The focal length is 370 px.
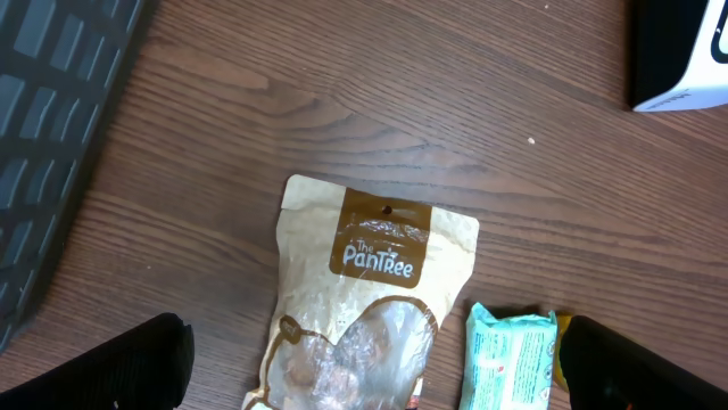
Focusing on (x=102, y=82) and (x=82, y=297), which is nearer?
(x=102, y=82)

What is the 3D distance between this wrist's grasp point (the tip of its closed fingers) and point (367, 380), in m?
0.208

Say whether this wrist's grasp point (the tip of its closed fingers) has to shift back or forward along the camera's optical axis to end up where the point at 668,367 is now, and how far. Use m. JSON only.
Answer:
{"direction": "back", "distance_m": 0.027}

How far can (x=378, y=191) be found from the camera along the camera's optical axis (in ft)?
0.974

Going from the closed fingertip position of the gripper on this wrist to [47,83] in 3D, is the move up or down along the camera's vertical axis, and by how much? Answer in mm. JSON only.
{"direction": "up", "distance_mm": 92}

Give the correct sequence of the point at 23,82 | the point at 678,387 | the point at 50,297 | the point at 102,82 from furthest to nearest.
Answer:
1. the point at 50,297
2. the point at 102,82
3. the point at 23,82
4. the point at 678,387

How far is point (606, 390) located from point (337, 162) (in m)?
0.237

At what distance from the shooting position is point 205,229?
28.2 centimetres

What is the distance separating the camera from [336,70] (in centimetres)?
28.7

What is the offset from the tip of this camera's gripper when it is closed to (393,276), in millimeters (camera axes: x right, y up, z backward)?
(21, -18, -177)

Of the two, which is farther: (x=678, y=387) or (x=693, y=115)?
(x=693, y=115)

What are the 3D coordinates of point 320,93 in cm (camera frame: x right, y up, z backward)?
(-3.5, 8.7, -28.6)

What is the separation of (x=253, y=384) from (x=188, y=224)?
0.137m

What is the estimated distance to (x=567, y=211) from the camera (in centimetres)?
32.0

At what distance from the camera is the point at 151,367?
80 millimetres

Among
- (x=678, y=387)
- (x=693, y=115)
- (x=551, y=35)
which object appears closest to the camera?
(x=678, y=387)

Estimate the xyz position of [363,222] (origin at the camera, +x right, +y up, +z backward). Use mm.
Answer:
(-2, -12, -273)

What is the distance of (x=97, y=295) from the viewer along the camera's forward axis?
0.904 ft

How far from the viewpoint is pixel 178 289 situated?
0.927ft

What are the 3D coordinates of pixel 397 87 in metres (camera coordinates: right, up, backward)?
(0.025, 0.094, -0.294)

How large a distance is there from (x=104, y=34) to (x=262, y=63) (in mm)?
100

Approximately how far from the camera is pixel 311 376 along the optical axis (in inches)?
10.61

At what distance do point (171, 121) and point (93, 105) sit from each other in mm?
52

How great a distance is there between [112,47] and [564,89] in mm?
336

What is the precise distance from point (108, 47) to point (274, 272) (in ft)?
0.602

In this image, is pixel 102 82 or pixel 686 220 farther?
pixel 686 220

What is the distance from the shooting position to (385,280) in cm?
27.0
